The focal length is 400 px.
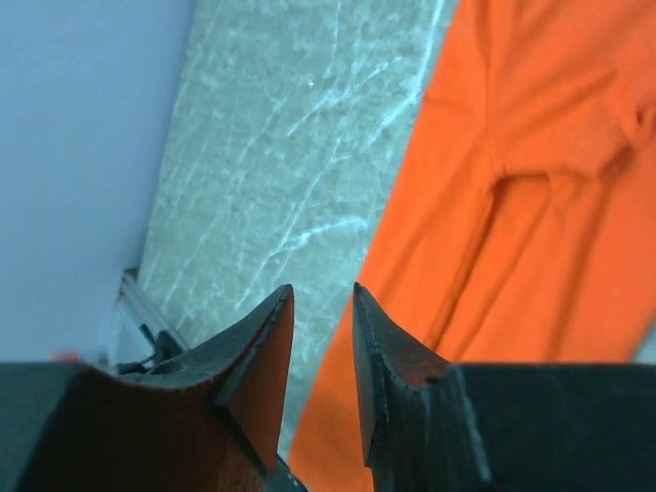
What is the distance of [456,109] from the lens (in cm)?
33.4

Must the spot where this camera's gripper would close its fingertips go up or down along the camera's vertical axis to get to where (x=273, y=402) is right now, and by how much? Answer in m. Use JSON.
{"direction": "down", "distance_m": 0.023}

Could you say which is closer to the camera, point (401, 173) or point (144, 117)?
point (401, 173)

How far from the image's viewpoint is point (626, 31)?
262mm

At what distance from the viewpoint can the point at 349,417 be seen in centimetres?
41.9

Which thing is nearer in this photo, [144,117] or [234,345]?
[234,345]

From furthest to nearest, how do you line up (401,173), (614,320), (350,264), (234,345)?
(350,264)
(401,173)
(614,320)
(234,345)

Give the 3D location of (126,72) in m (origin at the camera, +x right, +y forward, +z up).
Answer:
(-0.348, 0.663, 0.285)

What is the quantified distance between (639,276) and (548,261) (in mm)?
53

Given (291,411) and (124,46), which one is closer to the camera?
(291,411)

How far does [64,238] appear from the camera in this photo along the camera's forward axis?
70.3cm

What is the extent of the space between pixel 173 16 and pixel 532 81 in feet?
2.064

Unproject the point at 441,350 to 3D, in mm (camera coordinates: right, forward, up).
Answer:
(89, 342, -90)

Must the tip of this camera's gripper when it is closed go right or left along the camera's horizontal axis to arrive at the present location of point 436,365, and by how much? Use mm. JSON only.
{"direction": "right", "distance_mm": 24}

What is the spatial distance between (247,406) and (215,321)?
1.803 feet

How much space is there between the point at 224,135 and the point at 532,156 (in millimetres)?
434

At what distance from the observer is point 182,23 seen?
690mm

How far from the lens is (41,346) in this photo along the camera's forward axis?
0.757m

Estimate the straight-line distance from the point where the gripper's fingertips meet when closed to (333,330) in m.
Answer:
0.299

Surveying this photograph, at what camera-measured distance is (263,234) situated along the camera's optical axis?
522 mm

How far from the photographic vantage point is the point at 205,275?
61.3cm

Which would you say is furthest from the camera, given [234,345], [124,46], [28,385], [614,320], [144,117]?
[144,117]

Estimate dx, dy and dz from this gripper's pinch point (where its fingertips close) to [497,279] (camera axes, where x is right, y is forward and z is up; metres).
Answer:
(0.131, 0.163, -0.009)

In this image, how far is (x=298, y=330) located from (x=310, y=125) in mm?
240

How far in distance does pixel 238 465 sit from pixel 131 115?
29.81 inches

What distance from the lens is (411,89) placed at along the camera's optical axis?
38.0 centimetres

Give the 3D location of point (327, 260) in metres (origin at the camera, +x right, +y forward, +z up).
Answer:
(-0.009, 0.447, -0.019)
